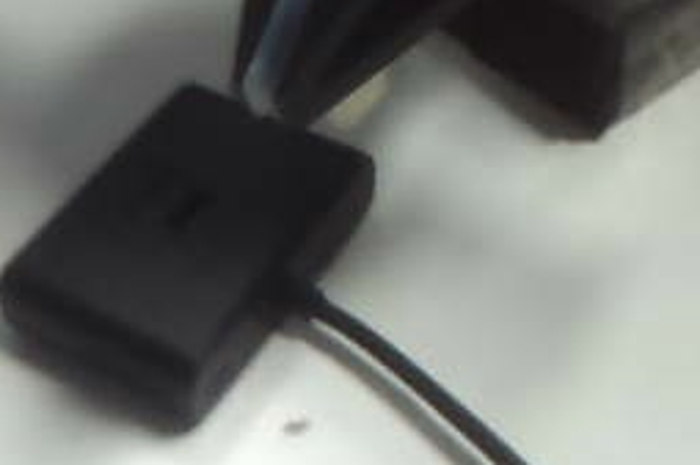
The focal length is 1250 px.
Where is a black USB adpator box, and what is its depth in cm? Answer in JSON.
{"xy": [147, 287], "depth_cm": 25.0}
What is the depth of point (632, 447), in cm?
24.3
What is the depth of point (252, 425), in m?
0.25
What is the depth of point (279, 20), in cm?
17.4
